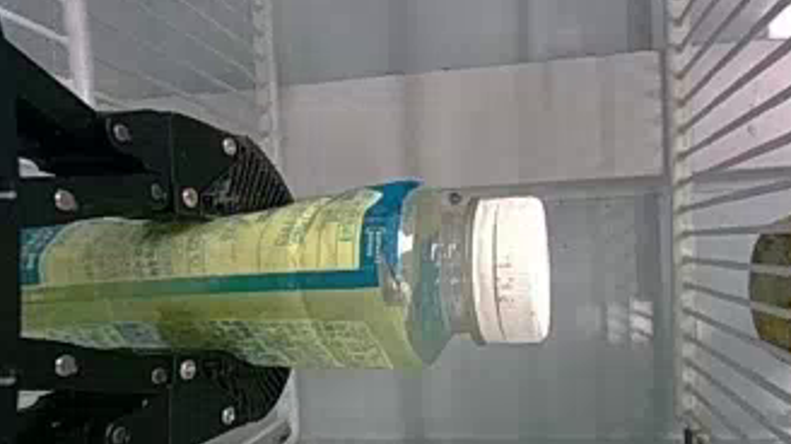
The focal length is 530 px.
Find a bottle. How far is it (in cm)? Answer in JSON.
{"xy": [324, 283], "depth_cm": 14.2}
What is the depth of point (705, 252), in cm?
35.6
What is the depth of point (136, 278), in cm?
15.5
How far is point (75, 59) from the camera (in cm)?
20.6
